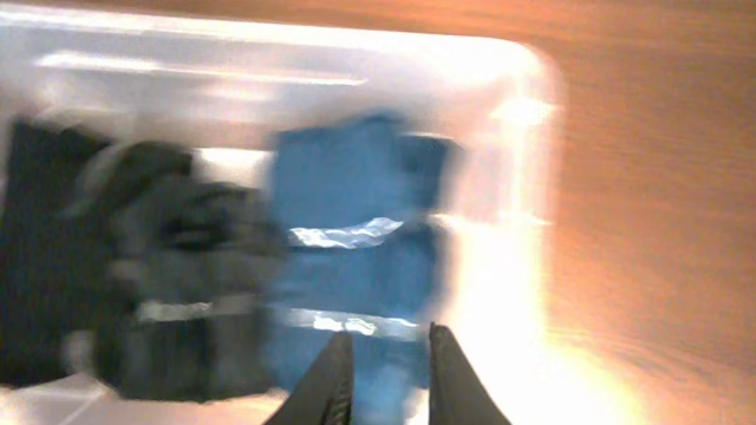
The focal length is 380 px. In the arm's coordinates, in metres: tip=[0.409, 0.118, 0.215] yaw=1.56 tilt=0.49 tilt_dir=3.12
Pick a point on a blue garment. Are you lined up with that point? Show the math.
Blue garment: at (353, 247)
Spot straight below the gripper: (373, 279)
Offset right in the image ≈ -0.012 m
Offset up in the image ≈ 0.021 m
Image right, in the arm's axes = (cos(yaw), sin(yaw)) = (cos(1.56), sin(1.56)) = (0.011, 1.000)
Image up, in the arm's axes = (-sin(yaw), cos(yaw)) = (-1.000, 0.011)
Move = offset right × image right + offset up × image up = -0.012 × (0.011, 1.000) + 0.021 × (-1.000, 0.011) = (-0.021, -0.012) m
Target = tip + move = (0.409, 0.118) + (-0.021, -0.012) = (0.388, 0.106) m
Length of the move = √((-0.021)² + (-0.012)²) = 0.024 m
Lined up (within 0.02 m)? 0.024 ≥ 0.02, so no
